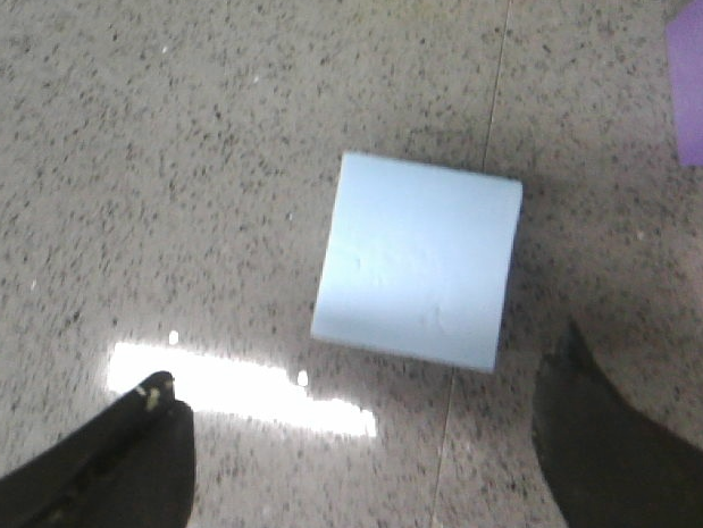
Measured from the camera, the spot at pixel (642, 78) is 23.7 cm away.
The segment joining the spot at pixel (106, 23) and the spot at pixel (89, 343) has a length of 14.5 cm.
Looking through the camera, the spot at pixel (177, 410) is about 10.8 cm away.
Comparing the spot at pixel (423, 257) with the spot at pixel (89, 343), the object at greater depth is the spot at pixel (89, 343).
